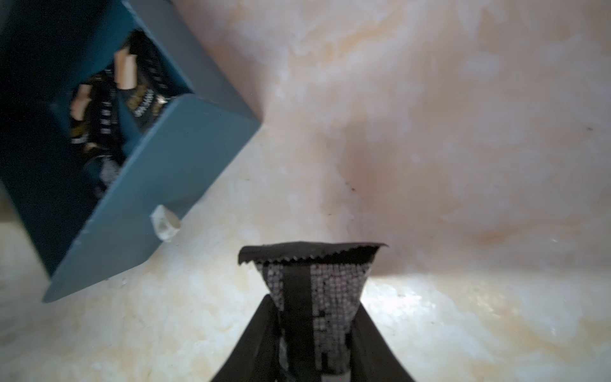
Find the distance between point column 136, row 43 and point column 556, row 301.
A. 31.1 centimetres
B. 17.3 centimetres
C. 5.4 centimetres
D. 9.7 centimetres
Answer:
A
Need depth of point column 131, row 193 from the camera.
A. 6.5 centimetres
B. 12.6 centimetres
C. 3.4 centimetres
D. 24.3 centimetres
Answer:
B
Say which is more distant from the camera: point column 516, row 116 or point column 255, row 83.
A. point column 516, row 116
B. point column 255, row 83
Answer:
B
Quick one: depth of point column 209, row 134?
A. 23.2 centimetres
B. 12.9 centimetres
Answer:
B
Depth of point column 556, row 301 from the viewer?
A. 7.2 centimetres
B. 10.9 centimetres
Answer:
B
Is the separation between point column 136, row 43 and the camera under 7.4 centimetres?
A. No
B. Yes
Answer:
A
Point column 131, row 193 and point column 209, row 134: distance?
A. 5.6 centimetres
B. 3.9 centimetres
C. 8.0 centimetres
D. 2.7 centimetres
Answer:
A
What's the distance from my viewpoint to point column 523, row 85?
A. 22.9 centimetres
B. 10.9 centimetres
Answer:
B
